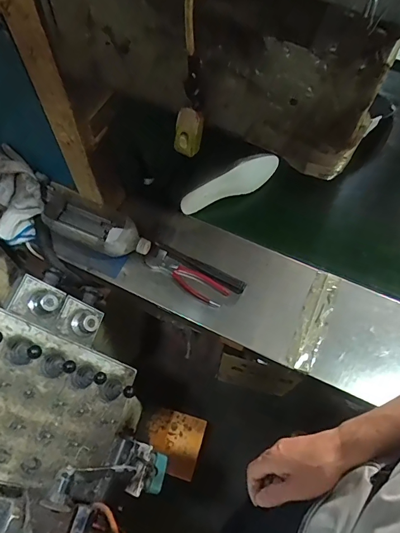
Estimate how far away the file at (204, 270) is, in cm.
80.3
